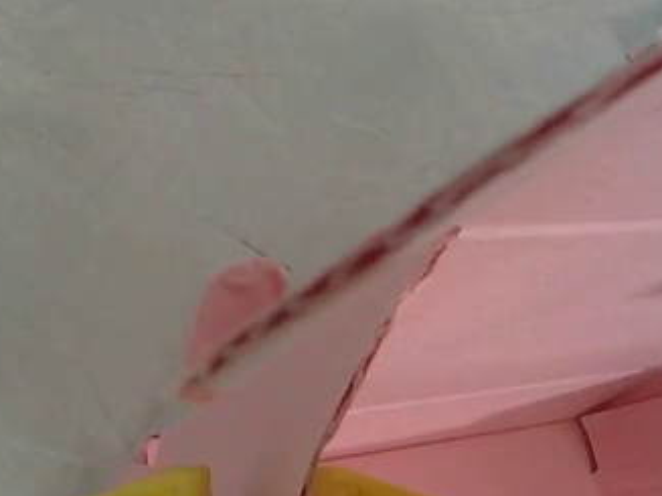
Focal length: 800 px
How far is the point at x=333, y=213 from where the picture was taken? Roughly 24.2 cm
What is the direct line distance between the point at x=171, y=282 and the point at x=264, y=110? Roughly 6.7 cm
Is distance camera to the point at x=233, y=96 smaller than 41 cm? Answer yes or no. Yes
Estimate depth: the point at x=264, y=110. Roughly 24.5 cm
How far into the scene is the point at x=207, y=237, counting from the camera? Roughly 22.0 cm
Estimate how far the point at x=207, y=237 lies from the point at x=608, y=395 in the physical scene. Roughly 11.9 cm
